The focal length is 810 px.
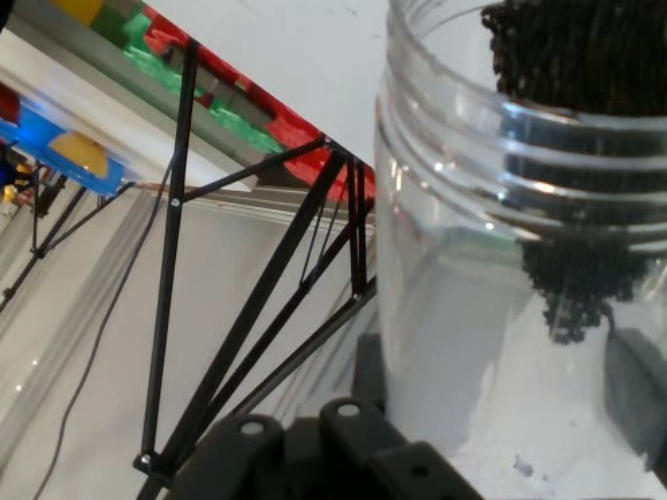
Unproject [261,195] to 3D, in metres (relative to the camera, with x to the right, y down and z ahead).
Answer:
(-0.160, -0.121, 1.804)

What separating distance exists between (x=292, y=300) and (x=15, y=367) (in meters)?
2.92

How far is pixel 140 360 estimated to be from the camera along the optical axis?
92.60 inches

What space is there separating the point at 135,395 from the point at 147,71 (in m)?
1.26

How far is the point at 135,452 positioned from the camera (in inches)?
82.13

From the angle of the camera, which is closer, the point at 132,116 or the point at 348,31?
the point at 348,31

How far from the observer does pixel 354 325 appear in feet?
3.97

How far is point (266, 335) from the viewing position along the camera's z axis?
42.51 inches

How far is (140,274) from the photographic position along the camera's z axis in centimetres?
274.2

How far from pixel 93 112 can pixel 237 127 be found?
0.38m

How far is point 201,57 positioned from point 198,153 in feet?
1.09

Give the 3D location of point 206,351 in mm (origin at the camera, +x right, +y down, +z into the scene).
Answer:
(-294, 236, 1899)

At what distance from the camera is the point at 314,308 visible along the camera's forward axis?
144.1 cm

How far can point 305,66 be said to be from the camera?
0.67m

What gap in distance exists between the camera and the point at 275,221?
1848 millimetres

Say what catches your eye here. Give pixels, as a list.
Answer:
- clear jar (511,286)
- dark grains (619,43)

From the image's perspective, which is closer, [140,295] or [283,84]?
[283,84]

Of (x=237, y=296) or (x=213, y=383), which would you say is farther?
(x=237, y=296)
